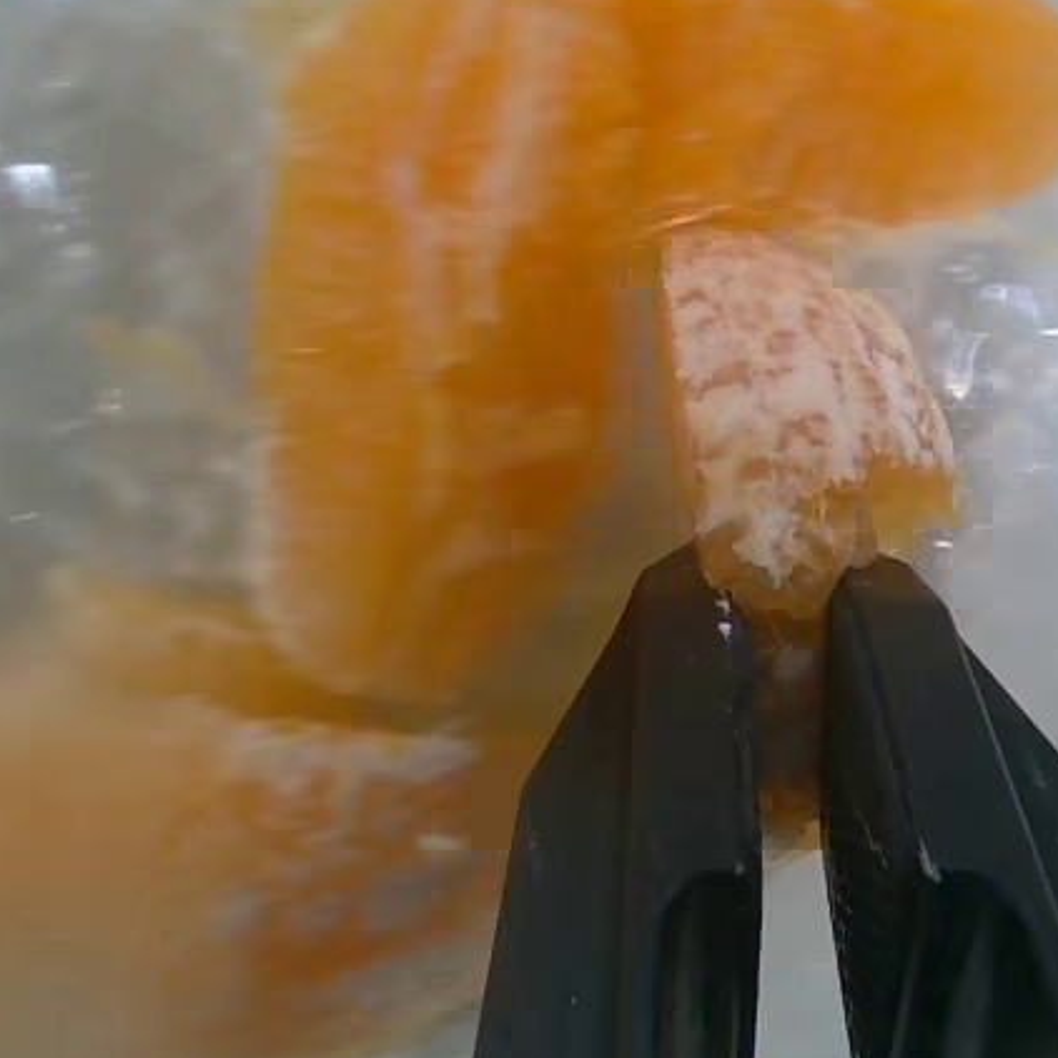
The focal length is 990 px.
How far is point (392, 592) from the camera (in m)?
0.083
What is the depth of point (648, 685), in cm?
7.1
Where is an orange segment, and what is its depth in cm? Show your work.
Pixel: (457, 161)
Edge pixels: (258, 290), (609, 331)
Apparent span = sqrt((609 - 258)**2 + (331 - 290)**2) = 353 px
Actual span ~ 2.9 cm
Distance from the camera = focal length * actual span / apparent span = 990 * 2.9 / 353 = 8.1 cm
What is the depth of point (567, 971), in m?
0.057
